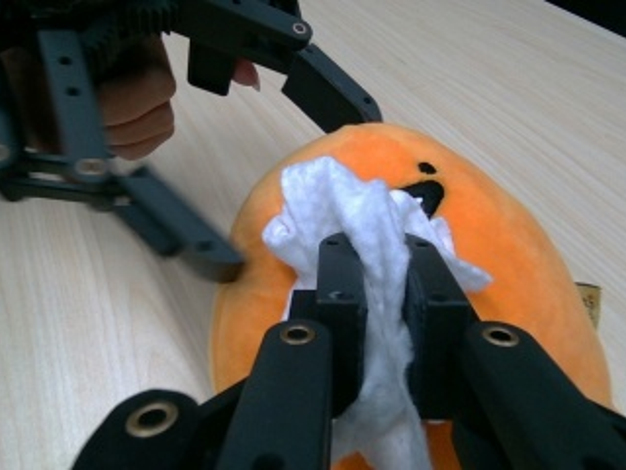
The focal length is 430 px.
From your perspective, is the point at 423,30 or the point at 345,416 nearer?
the point at 345,416

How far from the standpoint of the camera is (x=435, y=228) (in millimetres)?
103

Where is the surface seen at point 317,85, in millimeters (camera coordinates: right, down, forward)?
(2, -55, 156)

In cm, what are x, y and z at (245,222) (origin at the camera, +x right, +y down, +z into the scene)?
(-1.8, -0.3, 11.7)

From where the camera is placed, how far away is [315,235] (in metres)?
0.098

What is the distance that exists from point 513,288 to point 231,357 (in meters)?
0.065

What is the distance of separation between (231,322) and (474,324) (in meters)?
0.055

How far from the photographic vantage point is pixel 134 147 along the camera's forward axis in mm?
196

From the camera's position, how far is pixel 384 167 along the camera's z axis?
0.119 m

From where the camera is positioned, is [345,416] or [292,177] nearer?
[345,416]

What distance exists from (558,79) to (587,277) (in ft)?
0.758

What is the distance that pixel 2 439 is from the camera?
17.1cm

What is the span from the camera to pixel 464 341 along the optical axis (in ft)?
0.214

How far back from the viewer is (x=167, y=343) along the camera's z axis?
199 mm

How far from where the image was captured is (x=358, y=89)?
15.5 cm

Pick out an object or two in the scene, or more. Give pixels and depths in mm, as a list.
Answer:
- wipe [357, 226]: 92 mm

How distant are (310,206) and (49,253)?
193 millimetres

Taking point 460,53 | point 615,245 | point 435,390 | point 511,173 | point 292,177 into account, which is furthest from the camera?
point 460,53
